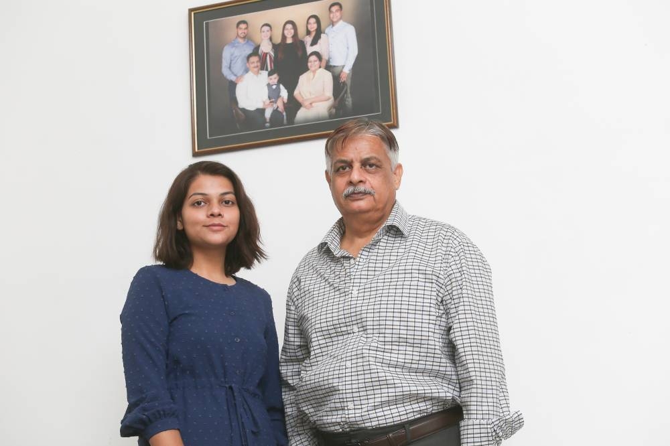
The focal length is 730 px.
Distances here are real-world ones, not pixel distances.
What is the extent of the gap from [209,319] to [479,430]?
2.23 ft

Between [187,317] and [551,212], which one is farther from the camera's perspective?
[551,212]

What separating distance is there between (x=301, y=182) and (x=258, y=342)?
0.87m

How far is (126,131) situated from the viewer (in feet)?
9.21

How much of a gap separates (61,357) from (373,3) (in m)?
1.72

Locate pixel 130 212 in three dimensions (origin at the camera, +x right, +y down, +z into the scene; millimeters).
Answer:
(-769, -39, 2740)

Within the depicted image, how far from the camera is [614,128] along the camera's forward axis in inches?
92.7

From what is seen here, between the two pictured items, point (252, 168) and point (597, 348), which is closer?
point (597, 348)

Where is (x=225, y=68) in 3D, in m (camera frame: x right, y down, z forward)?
(-0.41, -0.58, 2.73)

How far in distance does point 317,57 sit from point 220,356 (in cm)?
129

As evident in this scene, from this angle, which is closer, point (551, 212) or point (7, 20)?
point (551, 212)

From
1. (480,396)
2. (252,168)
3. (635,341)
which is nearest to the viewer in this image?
(480,396)

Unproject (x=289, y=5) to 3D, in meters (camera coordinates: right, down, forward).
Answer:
(-0.17, -0.81, 2.71)

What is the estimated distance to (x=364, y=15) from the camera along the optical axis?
8.58 feet

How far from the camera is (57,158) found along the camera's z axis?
285 cm

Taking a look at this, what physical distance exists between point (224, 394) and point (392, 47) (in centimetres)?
140

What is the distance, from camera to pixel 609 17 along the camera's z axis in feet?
7.97

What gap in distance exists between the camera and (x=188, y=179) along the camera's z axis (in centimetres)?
189

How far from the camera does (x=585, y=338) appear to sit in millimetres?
2260

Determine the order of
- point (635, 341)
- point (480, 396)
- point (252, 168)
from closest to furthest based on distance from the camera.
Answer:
point (480, 396)
point (635, 341)
point (252, 168)

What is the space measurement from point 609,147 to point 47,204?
81.2 inches

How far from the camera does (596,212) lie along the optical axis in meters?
2.31

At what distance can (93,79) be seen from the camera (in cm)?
288
